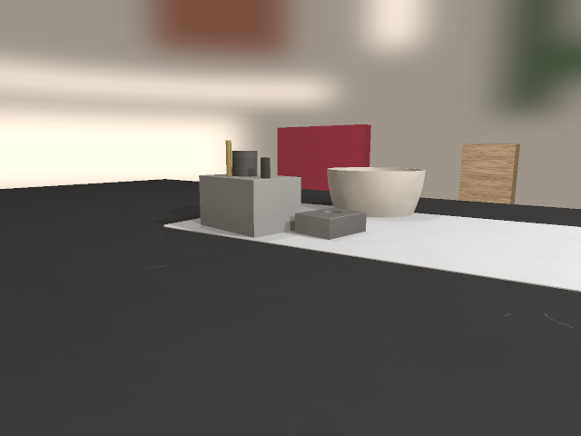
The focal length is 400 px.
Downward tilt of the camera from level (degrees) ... 9 degrees
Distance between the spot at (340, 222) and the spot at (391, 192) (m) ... 0.148m
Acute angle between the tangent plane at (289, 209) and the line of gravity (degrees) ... 0 degrees
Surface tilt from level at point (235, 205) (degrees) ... 90 degrees
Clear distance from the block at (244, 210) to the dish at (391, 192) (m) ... 0.112m
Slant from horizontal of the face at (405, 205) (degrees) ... 73 degrees
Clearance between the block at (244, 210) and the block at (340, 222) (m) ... 0.010m
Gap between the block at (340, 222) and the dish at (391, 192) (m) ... 0.075m
